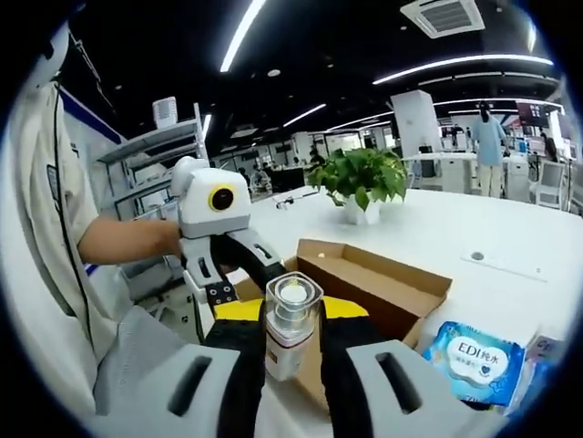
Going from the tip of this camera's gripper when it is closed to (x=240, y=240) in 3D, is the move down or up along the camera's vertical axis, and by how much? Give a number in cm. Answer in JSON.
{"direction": "up", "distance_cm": 2.9}

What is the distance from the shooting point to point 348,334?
69 mm

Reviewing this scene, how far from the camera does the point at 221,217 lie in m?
0.18

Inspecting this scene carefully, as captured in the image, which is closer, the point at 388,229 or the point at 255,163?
the point at 388,229

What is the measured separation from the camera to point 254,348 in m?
0.06

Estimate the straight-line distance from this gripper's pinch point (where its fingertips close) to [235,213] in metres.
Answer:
0.11

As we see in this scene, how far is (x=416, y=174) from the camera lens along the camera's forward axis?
3.73 meters

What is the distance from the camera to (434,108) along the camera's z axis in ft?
13.88

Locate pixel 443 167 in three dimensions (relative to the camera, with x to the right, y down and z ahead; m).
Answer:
(2.332, -0.744, 2.232)

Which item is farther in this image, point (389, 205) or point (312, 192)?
point (312, 192)

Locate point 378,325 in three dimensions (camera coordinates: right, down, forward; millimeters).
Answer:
(128, 164, 232)

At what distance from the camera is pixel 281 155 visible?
5.97m

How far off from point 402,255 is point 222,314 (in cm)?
48.8

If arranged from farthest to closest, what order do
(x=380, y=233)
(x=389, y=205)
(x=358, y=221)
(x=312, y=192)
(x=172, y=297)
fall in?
(x=172, y=297) → (x=312, y=192) → (x=389, y=205) → (x=358, y=221) → (x=380, y=233)

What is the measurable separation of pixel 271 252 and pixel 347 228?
55.9 cm

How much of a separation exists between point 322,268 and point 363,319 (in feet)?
0.87

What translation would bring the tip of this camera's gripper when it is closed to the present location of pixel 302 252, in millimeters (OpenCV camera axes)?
(12, 26, 295)

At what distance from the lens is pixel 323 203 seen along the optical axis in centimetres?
112.4

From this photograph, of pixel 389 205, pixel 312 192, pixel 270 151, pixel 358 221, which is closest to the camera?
pixel 358 221

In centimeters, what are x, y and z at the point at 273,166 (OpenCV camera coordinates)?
(-58.2, -152.5, 583.9)

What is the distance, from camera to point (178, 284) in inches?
77.60

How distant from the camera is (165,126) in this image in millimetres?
1752

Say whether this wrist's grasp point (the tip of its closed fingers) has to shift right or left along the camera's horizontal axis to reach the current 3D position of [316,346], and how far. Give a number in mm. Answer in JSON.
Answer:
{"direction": "right", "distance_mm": 29}

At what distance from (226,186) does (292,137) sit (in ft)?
20.15

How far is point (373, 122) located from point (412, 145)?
155.2 centimetres

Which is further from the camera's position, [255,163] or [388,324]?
[255,163]

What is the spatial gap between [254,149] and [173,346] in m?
6.24
